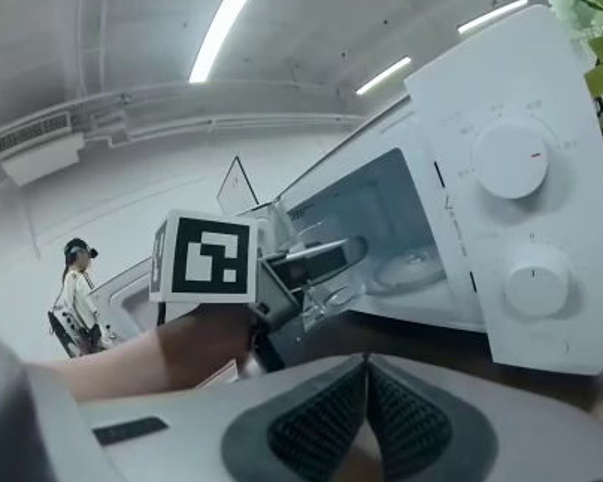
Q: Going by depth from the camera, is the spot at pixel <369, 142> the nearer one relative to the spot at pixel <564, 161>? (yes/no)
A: no
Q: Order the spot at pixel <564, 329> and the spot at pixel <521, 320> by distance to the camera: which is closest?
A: the spot at pixel <564, 329>
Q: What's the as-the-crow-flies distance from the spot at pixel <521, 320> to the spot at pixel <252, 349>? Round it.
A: approx. 22 cm
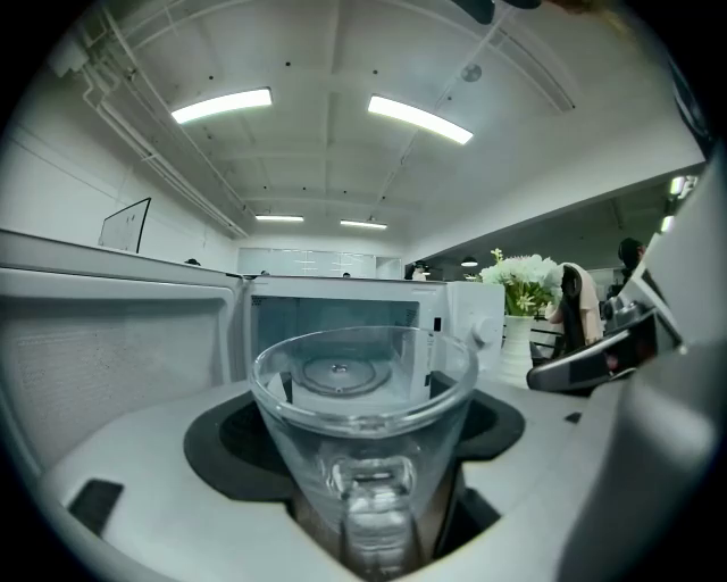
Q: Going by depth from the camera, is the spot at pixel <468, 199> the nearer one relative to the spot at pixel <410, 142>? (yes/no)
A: no
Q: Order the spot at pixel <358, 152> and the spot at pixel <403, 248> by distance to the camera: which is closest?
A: the spot at pixel <358, 152>
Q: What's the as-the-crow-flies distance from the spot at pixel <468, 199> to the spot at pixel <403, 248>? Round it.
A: approx. 286 cm
